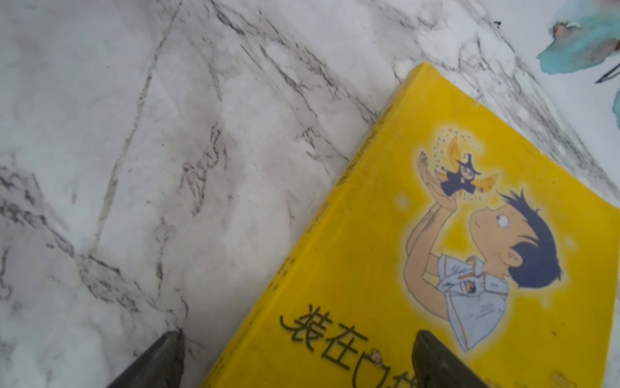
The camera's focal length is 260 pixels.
**Who's farther from the camera here, the yellow cover at (381, 238) or the surface at (449, 92)?**
the surface at (449, 92)

**Please determine whether the surface at (153, 143) is closer to the camera than the surface at (595, 92). (Y/N)**
Y

**Camera-to-surface at (116, 219) range?**
approx. 95 mm

**Estimate the camera's range to the surface at (117, 160).**
approx. 100 mm

**At what distance from the camera does the surface at (390, 332) appear?**
approx. 110 mm

